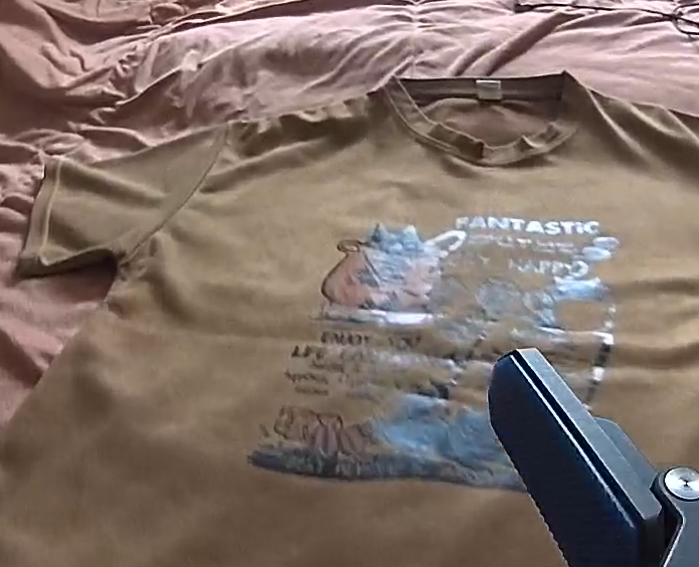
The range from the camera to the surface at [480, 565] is 0.242 m.
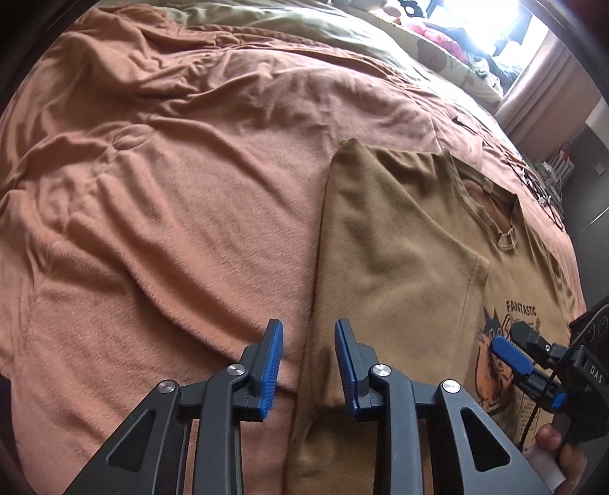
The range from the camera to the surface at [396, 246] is 0.179 m.
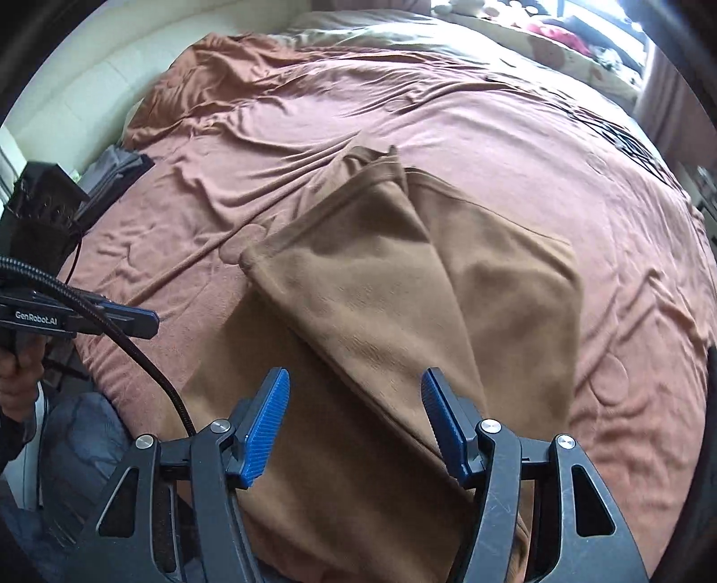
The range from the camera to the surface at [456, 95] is 0.407 m.
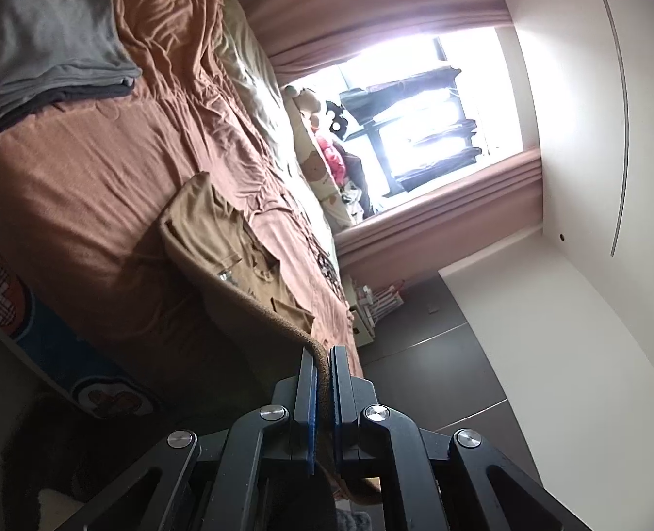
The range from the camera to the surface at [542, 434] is 1.227 m.
